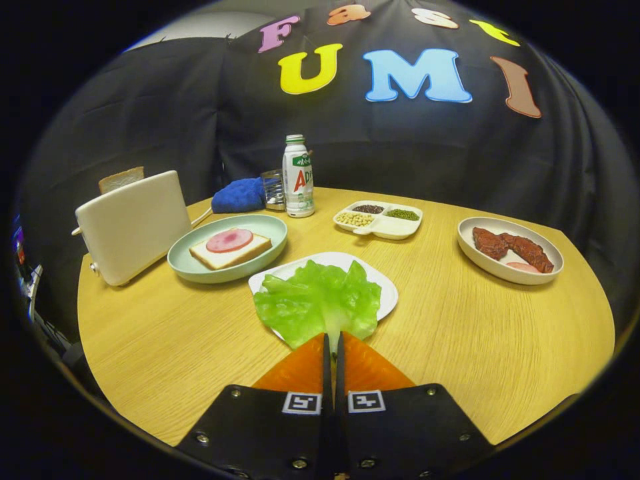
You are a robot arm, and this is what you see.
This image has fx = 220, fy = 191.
depth check: the point at 185,145 vs the point at 214,175, which is farther -> the point at 214,175
Estimate how far from the lens the point at 428,112 is. (in inches) -> 19.4 in
How far does the camera sit from the point at 233,222? (in inches) -> 15.9 in
Estimate the real-world distance between the point at 227,328 and the point at 400,291. (in inches) -> 7.9 in
So which is further, the point at 355,368 or the point at 400,291? -> the point at 400,291
Distance, the point at 355,368 to the point at 233,222? (in inches) -> 15.1 in
what is distance of the point at 227,328 to the camera
(in inches) -> 7.8 in
